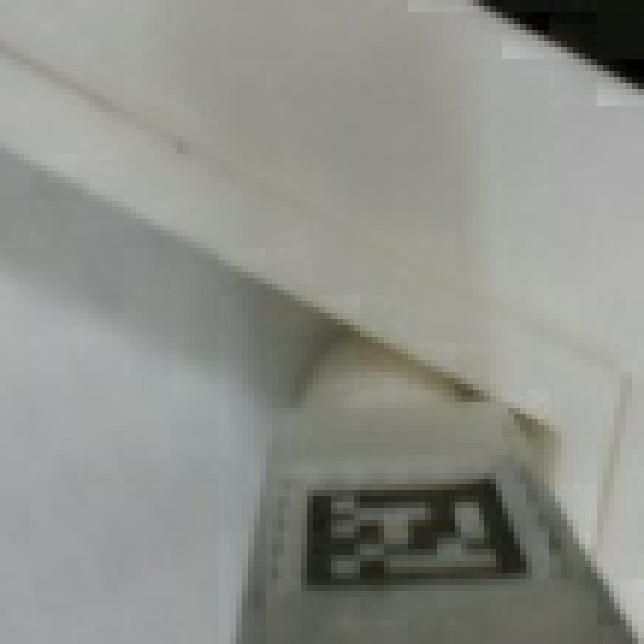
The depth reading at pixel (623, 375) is 4.8 in.
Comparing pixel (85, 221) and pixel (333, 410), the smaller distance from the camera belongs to pixel (333, 410).
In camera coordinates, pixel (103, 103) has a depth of 4.8 in.
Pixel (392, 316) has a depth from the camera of 4.8 in.
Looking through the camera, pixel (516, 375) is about 4.8 in away.
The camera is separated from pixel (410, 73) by 4.7 in.
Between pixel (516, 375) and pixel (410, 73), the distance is 1.0 in.
